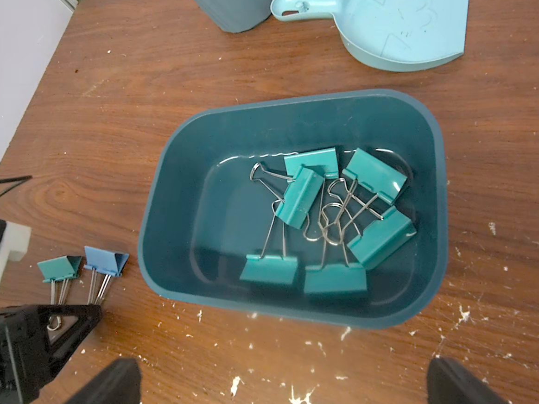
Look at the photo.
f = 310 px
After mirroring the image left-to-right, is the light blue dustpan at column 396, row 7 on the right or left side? left
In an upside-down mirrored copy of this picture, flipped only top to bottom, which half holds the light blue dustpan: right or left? right
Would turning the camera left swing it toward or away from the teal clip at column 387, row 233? away from
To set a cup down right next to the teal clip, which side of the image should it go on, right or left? right
